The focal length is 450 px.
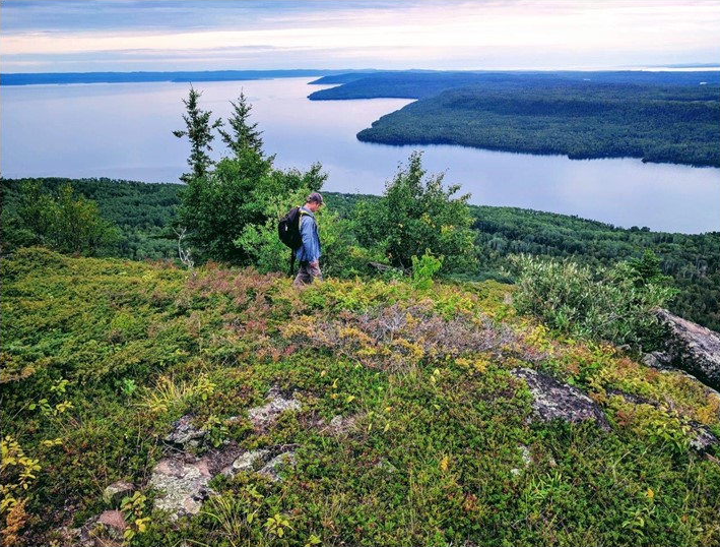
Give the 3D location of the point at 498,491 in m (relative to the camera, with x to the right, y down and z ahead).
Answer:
(1.48, 2.33, 4.76)

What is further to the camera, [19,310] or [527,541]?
[19,310]

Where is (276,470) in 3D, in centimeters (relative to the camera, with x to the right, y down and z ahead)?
(-93, 220, 499)

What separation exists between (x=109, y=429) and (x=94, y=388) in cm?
106

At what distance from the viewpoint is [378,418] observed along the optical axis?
18.6 ft

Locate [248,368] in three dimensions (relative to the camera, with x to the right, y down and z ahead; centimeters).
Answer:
(-170, 144, 677)

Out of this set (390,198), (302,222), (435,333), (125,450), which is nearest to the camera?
(125,450)

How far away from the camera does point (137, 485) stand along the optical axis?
188 inches

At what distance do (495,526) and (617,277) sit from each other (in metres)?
9.54

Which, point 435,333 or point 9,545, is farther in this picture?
point 435,333

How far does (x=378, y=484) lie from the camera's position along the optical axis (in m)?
4.87

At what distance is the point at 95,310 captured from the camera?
337 inches

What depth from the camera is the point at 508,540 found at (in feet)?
14.1

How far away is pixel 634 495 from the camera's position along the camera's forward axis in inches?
188

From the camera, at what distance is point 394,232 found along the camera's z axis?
24.9 metres

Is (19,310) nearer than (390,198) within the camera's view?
Yes

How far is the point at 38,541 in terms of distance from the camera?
4.20 meters

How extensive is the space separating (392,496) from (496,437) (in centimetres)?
153

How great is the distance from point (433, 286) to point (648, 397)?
6.76 metres

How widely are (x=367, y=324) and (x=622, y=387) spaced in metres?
4.00

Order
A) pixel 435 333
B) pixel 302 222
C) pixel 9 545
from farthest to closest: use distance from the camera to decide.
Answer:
pixel 302 222 > pixel 435 333 > pixel 9 545

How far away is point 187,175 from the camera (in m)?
37.7

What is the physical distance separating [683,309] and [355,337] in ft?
137
